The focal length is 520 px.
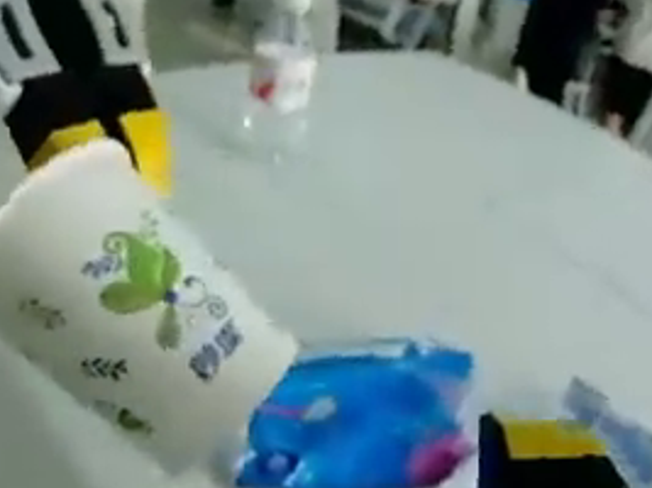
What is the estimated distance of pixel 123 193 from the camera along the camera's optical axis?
126 mm

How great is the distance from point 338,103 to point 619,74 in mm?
2182

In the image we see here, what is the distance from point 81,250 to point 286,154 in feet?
1.39

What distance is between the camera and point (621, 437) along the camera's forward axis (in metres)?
0.28

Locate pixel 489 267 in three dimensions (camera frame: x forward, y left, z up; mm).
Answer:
(443, -146, -22)

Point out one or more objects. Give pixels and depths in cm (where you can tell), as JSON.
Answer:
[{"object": "tabletop", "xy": [597, 257], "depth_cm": 50.5}, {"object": "cup", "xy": [130, 308], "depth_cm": 11.5}, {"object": "clear water bottle", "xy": [277, 71]}, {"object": "blue pack", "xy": [367, 413], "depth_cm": 25.5}]

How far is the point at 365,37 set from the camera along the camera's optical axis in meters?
2.87

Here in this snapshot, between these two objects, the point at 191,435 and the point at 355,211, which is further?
the point at 355,211

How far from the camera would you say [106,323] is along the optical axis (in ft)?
0.37

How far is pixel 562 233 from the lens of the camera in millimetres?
532

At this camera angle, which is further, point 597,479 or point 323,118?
point 323,118

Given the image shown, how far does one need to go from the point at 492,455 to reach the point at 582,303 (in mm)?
384

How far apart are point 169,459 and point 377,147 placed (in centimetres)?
52.2

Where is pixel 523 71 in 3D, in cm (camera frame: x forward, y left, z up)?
(239.9, -103.9, 83.0)

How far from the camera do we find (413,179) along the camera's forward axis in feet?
1.81

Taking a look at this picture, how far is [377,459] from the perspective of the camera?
0.806 ft

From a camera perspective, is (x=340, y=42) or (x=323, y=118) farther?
(x=340, y=42)

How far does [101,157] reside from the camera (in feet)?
0.42
